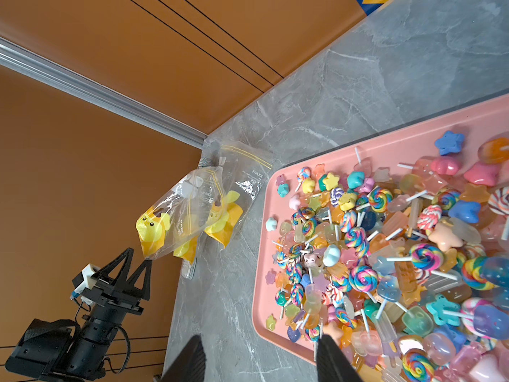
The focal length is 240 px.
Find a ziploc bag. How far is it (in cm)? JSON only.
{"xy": [180, 214], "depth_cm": 52.7}
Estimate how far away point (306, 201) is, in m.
0.377
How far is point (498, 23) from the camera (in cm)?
24.2
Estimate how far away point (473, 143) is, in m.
0.233
